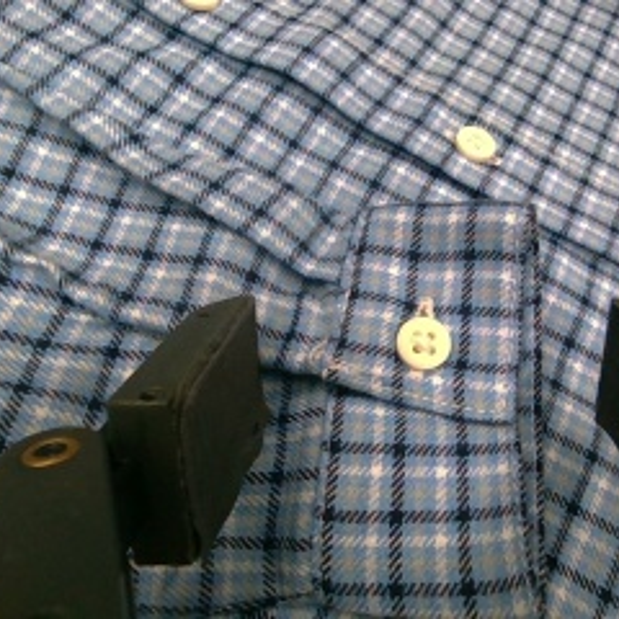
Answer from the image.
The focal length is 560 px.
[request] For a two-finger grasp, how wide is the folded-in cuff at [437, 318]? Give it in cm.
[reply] Around 3.3 cm
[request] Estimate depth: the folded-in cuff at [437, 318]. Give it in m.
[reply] Around 0.107 m
